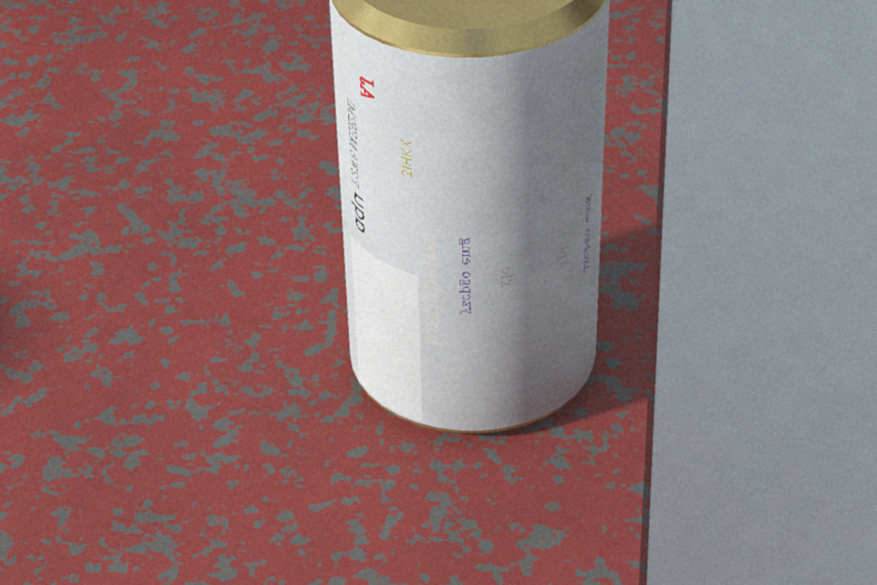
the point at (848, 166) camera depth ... 194.3 centimeters
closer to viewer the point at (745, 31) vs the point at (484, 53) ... The point at (484, 53)
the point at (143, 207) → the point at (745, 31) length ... 160.6 centimeters
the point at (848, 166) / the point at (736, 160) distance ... 10.6 centimeters
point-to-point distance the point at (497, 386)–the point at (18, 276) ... 15.6 centimeters
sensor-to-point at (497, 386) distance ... 51.3 centimeters
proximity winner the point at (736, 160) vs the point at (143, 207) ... The point at (143, 207)
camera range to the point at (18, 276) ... 58.4 centimeters
